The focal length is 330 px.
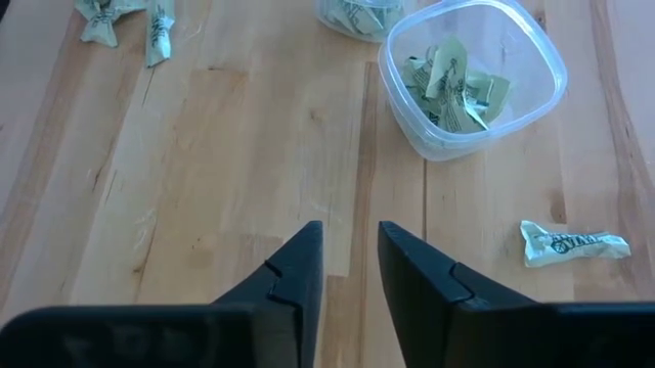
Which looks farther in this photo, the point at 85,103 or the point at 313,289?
the point at 85,103

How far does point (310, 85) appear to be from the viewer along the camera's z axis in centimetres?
24.6

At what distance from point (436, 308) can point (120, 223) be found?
226 mm

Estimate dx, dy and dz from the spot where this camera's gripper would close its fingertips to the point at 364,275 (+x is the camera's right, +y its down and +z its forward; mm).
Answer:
(14, 37, 95)

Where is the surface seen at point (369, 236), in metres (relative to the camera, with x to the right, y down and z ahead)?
(0.028, 0.033, 0.210)

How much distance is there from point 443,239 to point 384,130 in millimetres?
82

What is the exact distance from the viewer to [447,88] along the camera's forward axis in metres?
0.177

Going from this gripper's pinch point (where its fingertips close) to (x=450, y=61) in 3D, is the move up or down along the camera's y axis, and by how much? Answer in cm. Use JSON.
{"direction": "up", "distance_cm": 8.3}

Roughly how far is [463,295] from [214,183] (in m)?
0.197

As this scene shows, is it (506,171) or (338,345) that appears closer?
(338,345)

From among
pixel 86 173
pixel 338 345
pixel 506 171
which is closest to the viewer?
pixel 338 345

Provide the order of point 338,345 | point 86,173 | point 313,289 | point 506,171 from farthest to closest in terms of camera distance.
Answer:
1. point 86,173
2. point 506,171
3. point 338,345
4. point 313,289

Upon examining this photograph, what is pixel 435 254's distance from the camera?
81mm

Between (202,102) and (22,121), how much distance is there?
0.143 meters

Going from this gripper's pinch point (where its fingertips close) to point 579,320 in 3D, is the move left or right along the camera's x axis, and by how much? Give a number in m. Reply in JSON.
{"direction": "right", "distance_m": 0.017}

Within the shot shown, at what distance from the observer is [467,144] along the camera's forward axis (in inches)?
6.59

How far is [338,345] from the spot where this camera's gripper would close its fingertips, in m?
0.113

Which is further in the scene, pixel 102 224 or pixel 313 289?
pixel 102 224

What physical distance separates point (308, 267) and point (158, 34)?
0.857 feet

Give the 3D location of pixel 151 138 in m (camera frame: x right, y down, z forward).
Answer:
(-0.126, -0.033, 0.243)

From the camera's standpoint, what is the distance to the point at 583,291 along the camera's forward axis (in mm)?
192

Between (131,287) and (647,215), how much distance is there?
0.324 m

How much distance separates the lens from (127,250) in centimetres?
21.9

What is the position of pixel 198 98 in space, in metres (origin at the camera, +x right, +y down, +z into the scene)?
(-0.095, -0.064, 0.250)

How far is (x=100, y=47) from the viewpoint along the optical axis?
0.887 ft

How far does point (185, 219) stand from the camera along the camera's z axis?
22.3cm

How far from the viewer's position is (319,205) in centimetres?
21.9
